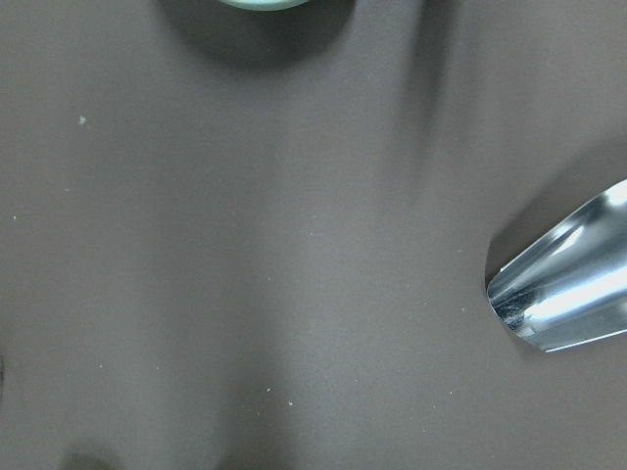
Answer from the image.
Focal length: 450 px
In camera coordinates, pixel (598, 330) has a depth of 31.1 cm.
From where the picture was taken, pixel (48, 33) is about 30.2 cm away.
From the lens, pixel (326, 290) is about 32.5 cm away.
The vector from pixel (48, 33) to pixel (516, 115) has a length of 32.1 cm.
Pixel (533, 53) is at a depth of 30.5 cm.
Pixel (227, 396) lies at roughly 33.5 cm from the camera.
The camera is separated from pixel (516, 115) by 31.0 cm.
